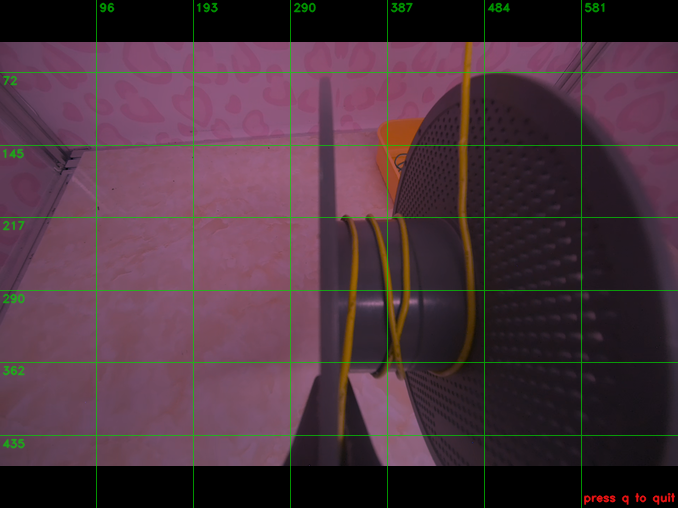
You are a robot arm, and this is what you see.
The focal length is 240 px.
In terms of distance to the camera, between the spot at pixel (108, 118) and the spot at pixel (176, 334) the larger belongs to the spot at pixel (108, 118).
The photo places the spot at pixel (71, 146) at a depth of 19.8 inches.
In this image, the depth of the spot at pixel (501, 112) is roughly 3.3 inches.
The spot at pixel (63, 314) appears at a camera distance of 12.6 inches.
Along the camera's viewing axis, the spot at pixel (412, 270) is 4.1 inches out.
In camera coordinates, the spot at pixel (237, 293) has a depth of 13.8 inches.
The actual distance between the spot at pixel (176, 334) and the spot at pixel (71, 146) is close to 19.7 inches.
